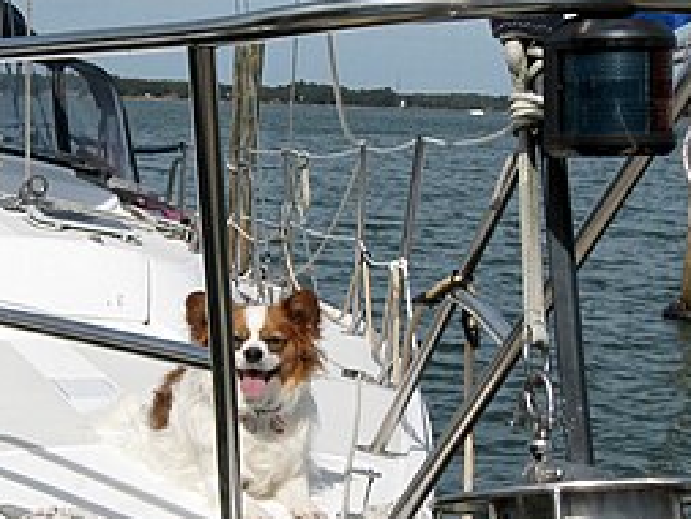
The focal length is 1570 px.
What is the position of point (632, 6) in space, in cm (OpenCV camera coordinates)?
(42, -37, 234)

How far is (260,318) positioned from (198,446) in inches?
12.8

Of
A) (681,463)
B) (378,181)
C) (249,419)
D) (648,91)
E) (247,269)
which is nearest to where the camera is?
(648,91)

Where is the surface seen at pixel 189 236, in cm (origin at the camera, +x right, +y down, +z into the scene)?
(-65, -10, 658)

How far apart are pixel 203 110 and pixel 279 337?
35.4 inches

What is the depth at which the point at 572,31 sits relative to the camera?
7.62 feet

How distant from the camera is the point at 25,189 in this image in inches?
246

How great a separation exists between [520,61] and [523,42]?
1.4 inches

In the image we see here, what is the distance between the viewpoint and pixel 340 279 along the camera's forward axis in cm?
1578

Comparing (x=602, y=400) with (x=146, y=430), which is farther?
(x=602, y=400)

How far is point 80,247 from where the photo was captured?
538cm

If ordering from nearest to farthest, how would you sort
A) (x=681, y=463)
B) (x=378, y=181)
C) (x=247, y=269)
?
(x=247, y=269), (x=681, y=463), (x=378, y=181)

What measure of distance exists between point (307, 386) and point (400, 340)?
179 centimetres

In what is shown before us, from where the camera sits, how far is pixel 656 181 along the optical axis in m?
37.4

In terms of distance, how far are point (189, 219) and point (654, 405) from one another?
5.29 m

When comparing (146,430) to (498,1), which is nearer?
(498,1)

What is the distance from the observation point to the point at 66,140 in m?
7.85

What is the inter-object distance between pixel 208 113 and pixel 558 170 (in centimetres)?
64

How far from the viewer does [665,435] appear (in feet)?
34.3

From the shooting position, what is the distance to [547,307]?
2.60 meters

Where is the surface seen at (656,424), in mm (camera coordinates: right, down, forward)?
(2062, 1098, 10749)

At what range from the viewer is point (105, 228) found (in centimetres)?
609

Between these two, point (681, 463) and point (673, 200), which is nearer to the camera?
point (681, 463)
